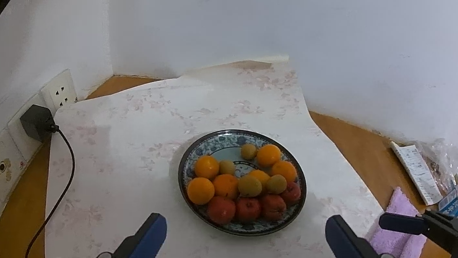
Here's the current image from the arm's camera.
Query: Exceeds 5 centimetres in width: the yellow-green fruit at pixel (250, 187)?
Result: no
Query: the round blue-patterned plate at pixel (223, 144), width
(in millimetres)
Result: 176
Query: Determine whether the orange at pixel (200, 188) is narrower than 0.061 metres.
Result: yes
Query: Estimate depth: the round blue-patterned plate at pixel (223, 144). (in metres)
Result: 0.314
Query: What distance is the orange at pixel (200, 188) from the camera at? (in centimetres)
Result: 21.8
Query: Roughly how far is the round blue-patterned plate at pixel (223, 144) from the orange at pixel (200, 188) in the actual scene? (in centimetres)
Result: 11.2
